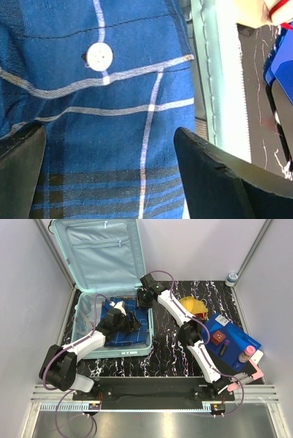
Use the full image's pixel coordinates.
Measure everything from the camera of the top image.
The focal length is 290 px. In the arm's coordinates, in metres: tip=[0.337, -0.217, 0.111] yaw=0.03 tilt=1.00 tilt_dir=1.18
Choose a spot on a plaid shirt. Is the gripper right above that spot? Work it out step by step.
Plaid shirt: pixel (96, 8)
Where the gripper would land: (107, 136)
Gap right in the image ~ -0.025 m
Gap up in the image ~ 0.054 m
Image right, in the arm's axes = (cos(yaw), sin(yaw)) = (cos(0.03), sin(0.03)) = (1.000, 0.030)
Image up, in the arm's axes = (-sin(yaw), cos(yaw)) = (-0.030, 1.000)
Move = gap right * image right + gap up * image up = -0.025 * (1.000, 0.030) + 0.054 * (-0.030, 1.000) = (-0.027, 0.053) m
New position = tip + move = (0.337, -0.217) + (-0.027, 0.053) = (0.310, -0.164) m
Distance to move = sqrt((-0.027)**2 + 0.053**2) = 0.059 m
Lined up (within 0.02 m)? 0.059 >= 0.02, so no
